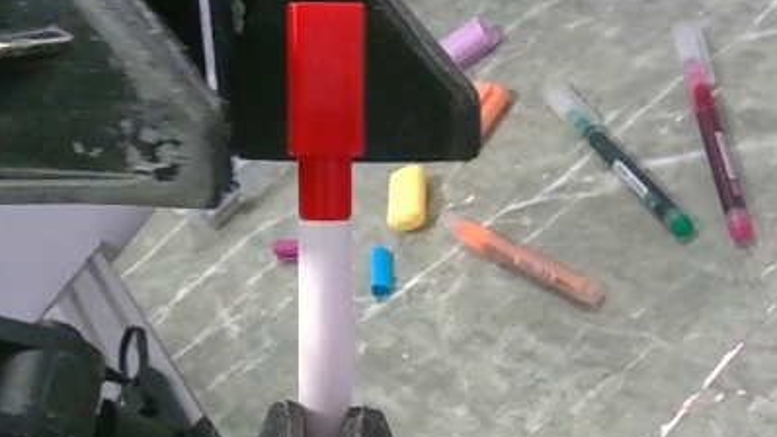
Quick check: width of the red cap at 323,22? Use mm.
Approximately 12mm.

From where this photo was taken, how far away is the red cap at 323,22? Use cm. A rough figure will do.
Roughly 13cm from the viewpoint.

